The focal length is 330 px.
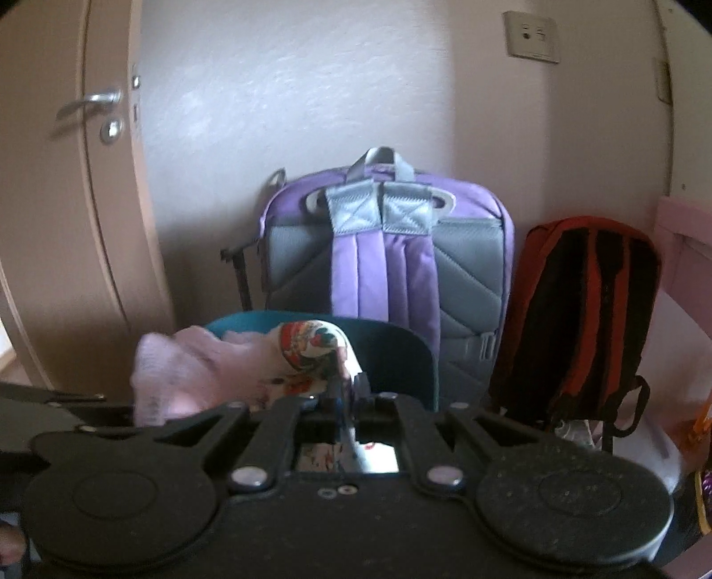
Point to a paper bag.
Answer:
(311,345)

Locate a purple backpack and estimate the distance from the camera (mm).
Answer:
[387,249], 329 mm

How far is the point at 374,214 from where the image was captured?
320mm

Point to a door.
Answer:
(58, 200)

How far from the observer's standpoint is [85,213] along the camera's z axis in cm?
50.9

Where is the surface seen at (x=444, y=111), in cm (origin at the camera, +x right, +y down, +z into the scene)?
(14.5, -28.8, 42.6)

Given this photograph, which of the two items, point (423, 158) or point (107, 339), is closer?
point (423, 158)

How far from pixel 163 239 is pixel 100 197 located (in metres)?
0.184

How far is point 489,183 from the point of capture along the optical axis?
0.460 m

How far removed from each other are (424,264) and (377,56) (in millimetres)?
349

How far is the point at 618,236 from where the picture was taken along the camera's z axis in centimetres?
37.5

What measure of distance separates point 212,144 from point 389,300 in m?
0.452

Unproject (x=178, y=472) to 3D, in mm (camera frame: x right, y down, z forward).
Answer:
(-33, 33, 53)

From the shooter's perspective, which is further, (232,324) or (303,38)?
(303,38)

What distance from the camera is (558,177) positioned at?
419mm

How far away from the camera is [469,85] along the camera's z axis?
395 mm

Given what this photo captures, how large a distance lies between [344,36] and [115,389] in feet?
3.189

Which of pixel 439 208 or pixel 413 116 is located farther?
pixel 413 116

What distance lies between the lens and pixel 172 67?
0.461m

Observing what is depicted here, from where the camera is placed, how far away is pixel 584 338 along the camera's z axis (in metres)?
0.405
